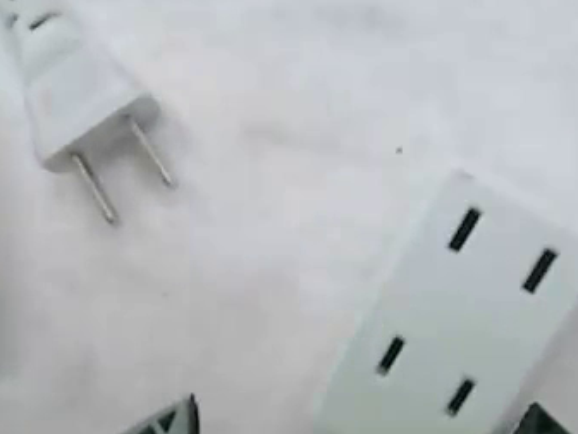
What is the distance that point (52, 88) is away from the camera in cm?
14.9

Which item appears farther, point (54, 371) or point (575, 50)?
point (54, 371)

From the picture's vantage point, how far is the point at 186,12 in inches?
5.79

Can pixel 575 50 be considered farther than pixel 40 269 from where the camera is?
No

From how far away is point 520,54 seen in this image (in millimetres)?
136

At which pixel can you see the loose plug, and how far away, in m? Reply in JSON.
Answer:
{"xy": [81, 83], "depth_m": 0.147}

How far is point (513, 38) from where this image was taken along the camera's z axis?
5.36 inches

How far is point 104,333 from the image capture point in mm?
154

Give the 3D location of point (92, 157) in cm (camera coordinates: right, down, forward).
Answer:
(-3.9, -1.2, 15.3)

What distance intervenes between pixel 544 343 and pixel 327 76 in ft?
0.191

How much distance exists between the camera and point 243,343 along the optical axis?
14.8cm

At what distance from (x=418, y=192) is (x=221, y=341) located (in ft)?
0.152

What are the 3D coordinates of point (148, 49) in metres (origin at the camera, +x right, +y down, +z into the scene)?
(-0.027, -0.032, 0.149)

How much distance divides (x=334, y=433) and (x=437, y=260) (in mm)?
35

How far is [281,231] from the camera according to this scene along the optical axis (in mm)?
146

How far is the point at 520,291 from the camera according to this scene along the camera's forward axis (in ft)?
0.421
